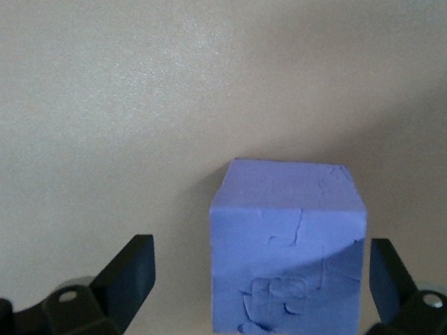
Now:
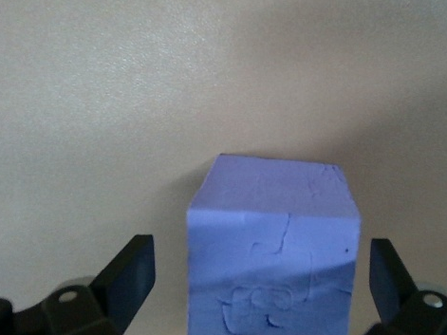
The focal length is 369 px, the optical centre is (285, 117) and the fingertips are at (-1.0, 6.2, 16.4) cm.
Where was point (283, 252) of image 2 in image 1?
[297, 244]
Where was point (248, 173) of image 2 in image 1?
[262, 174]
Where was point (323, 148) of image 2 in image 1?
[330, 150]
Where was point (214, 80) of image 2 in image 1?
[227, 90]
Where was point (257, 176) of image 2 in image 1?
[271, 177]
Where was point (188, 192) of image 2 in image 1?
[206, 194]
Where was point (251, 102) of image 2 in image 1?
[262, 109]
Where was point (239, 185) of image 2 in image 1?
[255, 185]
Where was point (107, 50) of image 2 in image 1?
[129, 66]
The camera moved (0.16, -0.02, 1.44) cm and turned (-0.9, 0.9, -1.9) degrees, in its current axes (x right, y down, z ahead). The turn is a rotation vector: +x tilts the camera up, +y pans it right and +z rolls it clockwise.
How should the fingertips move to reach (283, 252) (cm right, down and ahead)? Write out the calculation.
Same point in image 1: (297, 244)
Lens distortion: small
With the camera's turn undone = (297, 244) rotated by (0.9, -0.9, 1.9) degrees = (287, 238)
Disparity in y = 238 - 252 = -14 px
Pixels from centre = 238 - 117 = 121 px
Depth = (focal length × move down - pixels from centre × move ahead) / disparity = (369 × (-0.02) - 121 × 1.44) / (-14) = (-7.38 - 174.24) / (-14) = -181.62 / (-14) = 13.0 cm
Right of the camera = (x - centre x) × depth / focal length = (283 - 285) × 13.0 / 369 = -0.1 cm
Down from the camera = (y - centre y) × depth / focal length = (252 - 117) × 13.0 / 369 = 4.8 cm
Offset = (right, down, depth) - fingertips = (-0.1, 4.8, 13.0) - (-1.0, 6.2, 16.4) = (0.9, -1.4, -3.4) cm
Between the fingers? maybe
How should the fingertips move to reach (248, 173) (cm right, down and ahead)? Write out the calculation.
Same point in image 1: (262, 174)
Lens distortion: small
With the camera's turn undone = (262, 174) rotated by (0.9, -0.9, 1.9) degrees = (254, 167)
Disparity in x = 254 - 248 = 6 px, too small to triangulate
Depth ≈ 16.7 cm
Right of the camera = (x - centre x) × depth / focal length = (248 - 285) × 16.7 / 369 = -1.7 cm
Down from the camera = (y - centre y) × depth / focal length = (173 - 117) × 16.7 / 369 = 2.5 cm
Offset = (right, down, depth) - fingertips = (-1.7, 2.5, 16.7) - (-1.0, 6.2, 16.4) = (-0.7, -3.7, 0.3) cm
Between the fingers? no
